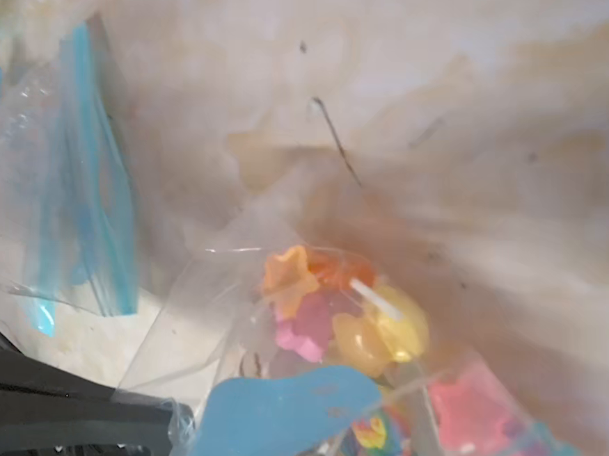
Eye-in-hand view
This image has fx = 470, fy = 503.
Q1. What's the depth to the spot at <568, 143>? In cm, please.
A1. It's 14.5 cm away.

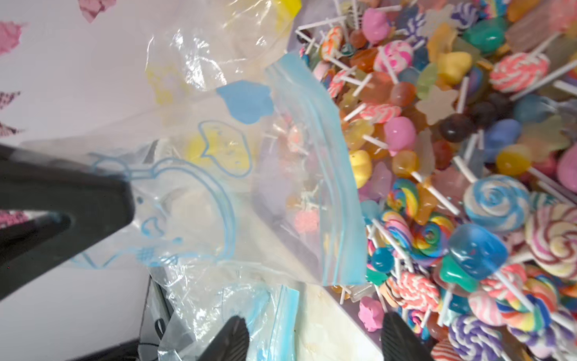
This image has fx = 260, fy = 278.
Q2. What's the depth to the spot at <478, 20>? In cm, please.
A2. It's 15.9 cm away.

